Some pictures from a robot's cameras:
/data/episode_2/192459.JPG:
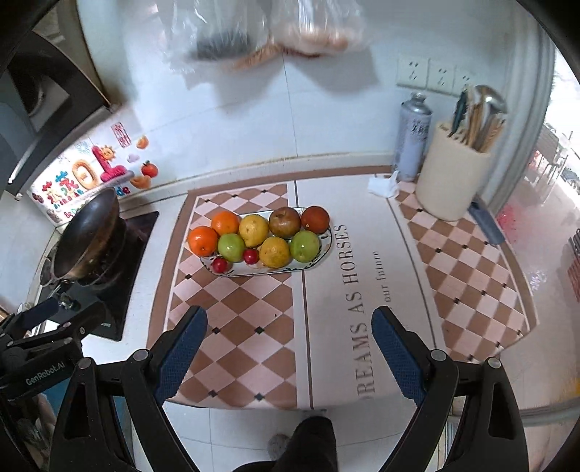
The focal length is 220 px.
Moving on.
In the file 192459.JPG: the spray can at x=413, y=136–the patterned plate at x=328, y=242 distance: 33.9 cm
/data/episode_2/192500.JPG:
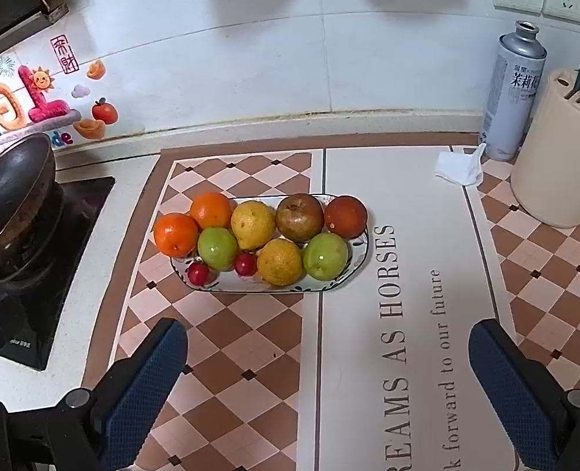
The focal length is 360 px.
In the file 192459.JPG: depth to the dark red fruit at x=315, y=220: 41.7 cm
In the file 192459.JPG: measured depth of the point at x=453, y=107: 40.2 cm
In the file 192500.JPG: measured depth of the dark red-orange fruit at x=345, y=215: 44.4 cm
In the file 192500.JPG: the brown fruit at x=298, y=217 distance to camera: 45.8 cm
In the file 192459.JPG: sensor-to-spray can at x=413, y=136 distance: 42.7 cm
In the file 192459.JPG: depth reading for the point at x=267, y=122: 49.0 cm
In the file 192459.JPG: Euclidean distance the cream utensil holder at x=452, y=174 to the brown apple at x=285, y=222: 37.1 cm
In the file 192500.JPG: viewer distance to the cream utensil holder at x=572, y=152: 35.1 cm
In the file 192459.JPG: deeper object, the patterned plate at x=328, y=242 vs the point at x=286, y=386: the patterned plate at x=328, y=242
